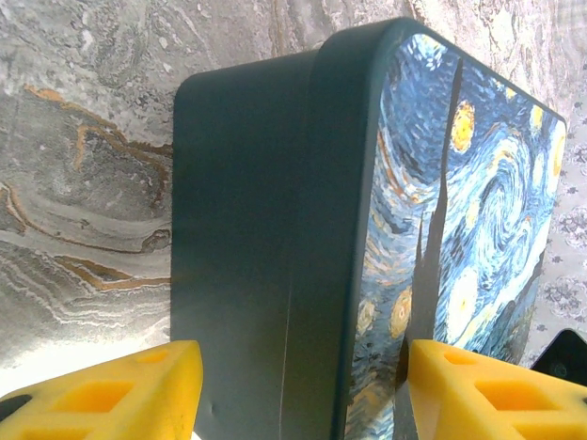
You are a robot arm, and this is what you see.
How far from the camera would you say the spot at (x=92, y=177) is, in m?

The depth is 0.102 metres.

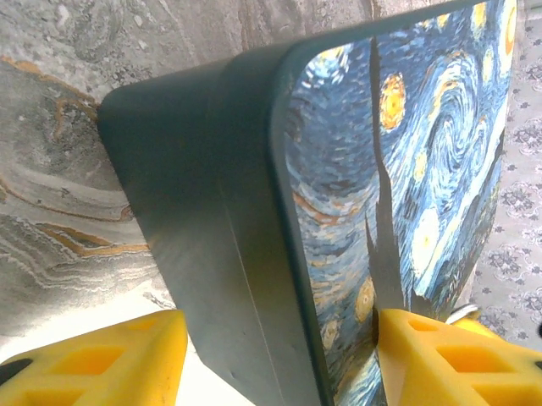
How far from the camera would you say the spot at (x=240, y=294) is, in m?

The depth is 0.079 metres.

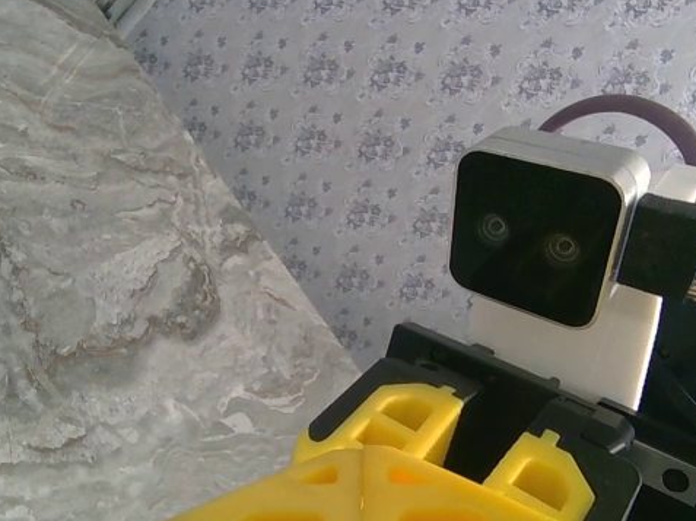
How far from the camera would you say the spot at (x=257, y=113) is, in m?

The depth is 0.751 metres.

